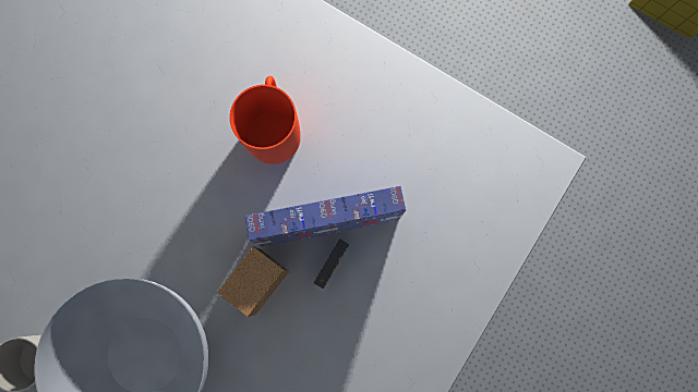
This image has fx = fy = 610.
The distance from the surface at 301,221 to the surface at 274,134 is 21.0 centimeters.
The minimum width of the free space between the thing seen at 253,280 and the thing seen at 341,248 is 4.5 centimeters.
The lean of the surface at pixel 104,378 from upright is 54 degrees.
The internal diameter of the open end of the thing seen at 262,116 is 9.2 centimeters.
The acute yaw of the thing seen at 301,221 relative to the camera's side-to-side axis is 11 degrees.
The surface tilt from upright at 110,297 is 35 degrees.
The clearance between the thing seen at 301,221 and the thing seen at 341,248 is 1.4 centimeters.
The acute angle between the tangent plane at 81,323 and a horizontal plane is 55 degrees.
